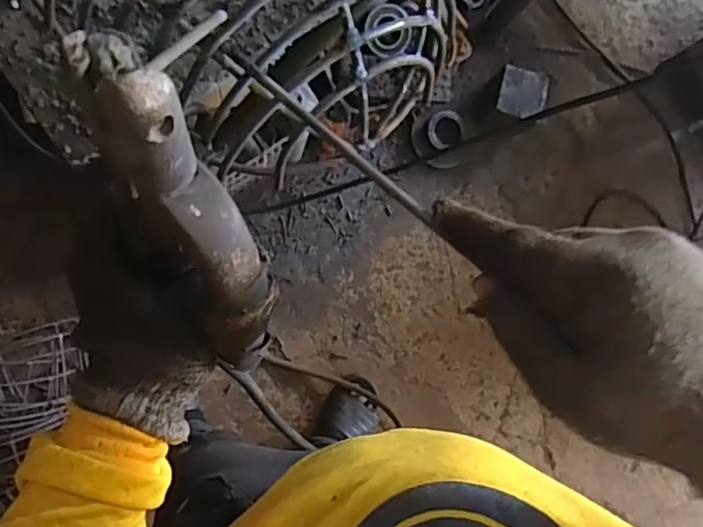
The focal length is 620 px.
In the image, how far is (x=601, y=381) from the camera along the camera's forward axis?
9.33 inches

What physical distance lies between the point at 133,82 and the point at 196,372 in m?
0.170

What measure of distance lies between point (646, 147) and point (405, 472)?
1.370 metres

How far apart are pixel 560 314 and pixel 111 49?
18.7 cm

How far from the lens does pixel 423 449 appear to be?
353 millimetres

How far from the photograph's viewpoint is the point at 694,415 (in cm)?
22.9

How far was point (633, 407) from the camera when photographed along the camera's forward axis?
0.232 meters

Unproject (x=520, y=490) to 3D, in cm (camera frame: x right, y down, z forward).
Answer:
(8.7, 11.7, 31.3)

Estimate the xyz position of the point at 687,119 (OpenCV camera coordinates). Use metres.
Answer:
(0.752, -0.320, 1.454)

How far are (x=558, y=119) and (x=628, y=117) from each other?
0.167 meters

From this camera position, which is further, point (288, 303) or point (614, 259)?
point (288, 303)

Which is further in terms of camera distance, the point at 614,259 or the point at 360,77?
the point at 360,77

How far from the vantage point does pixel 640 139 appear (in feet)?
4.818

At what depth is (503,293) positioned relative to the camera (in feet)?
0.872

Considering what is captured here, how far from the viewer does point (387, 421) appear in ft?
4.103

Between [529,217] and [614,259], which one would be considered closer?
[614,259]

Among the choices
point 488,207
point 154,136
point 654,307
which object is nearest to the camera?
point 154,136

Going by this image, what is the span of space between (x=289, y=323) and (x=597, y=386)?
1.063 metres

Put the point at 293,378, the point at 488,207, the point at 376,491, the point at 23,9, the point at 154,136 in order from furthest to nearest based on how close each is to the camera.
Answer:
the point at 488,207 > the point at 293,378 > the point at 23,9 > the point at 376,491 > the point at 154,136

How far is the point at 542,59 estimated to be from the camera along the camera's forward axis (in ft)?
4.821

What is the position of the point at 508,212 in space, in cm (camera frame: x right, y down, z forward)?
(34.6, -11.0, 139.8)

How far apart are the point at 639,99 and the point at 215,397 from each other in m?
1.144

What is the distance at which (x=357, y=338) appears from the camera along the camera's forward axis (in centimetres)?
129.7
